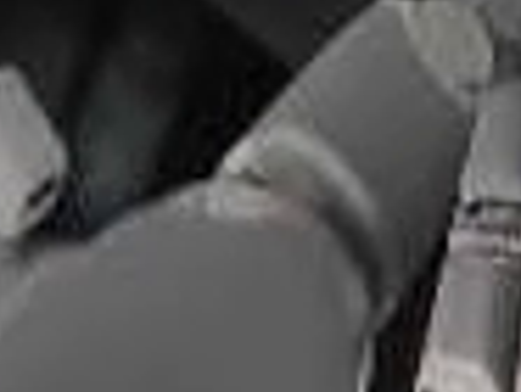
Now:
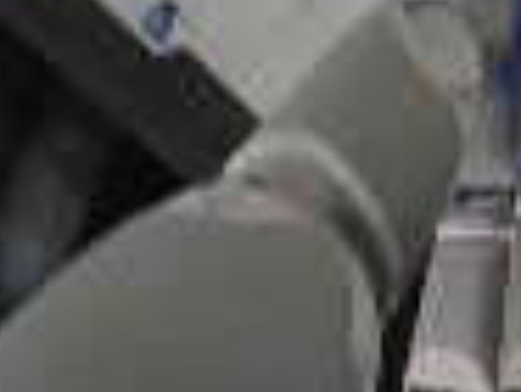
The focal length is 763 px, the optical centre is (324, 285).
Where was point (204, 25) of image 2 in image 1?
out of view
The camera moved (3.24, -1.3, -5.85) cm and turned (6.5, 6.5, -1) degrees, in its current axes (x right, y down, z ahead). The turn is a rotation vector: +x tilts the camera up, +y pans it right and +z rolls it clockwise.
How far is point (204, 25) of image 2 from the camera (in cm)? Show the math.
Same point in image 1: out of view, so can't triangulate
Depth ≈ 32.5 cm
